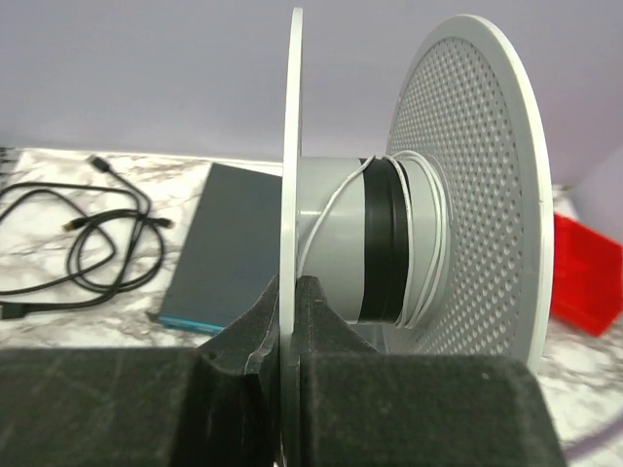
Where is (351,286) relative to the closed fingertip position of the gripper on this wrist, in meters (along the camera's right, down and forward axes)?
(0.022, 0.001, 0.008)

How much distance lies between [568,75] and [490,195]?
2.183 ft

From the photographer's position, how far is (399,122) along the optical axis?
0.201 m

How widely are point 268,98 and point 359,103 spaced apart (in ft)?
0.509

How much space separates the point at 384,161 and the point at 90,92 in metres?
0.609

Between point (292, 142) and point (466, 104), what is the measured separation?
0.250 ft

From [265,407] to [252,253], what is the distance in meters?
0.542

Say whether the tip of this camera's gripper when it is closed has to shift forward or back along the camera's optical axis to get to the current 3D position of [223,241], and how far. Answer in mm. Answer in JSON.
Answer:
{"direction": "forward", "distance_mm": 447}

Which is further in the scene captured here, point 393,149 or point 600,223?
point 600,223

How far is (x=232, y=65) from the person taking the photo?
22.56 inches

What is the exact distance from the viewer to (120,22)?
0.507m

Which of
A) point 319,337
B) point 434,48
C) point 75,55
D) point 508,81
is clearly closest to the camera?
point 319,337

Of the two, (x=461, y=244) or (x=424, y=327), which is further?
(x=424, y=327)

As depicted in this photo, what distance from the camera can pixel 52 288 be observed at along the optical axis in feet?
1.817

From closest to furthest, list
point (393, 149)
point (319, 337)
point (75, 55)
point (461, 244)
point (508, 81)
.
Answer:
point (319, 337), point (508, 81), point (461, 244), point (393, 149), point (75, 55)

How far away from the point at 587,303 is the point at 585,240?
0.117m

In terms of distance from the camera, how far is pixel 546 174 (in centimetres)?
9.8

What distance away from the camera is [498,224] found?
0.390ft

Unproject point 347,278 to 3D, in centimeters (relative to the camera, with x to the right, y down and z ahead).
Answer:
(1.3, 1.7, 15.6)

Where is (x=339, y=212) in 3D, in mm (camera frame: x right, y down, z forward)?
(10, -10, 154)

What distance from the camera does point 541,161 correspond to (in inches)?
3.90

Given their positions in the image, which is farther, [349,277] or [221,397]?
[349,277]

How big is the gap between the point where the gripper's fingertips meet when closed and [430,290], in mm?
53

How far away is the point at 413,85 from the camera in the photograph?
0.185 m

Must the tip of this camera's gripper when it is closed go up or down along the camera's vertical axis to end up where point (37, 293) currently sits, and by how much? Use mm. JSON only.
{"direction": "down", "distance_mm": 61}

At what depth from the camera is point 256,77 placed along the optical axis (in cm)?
59.4

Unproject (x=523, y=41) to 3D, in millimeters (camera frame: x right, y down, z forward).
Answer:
(313, -294, 564)
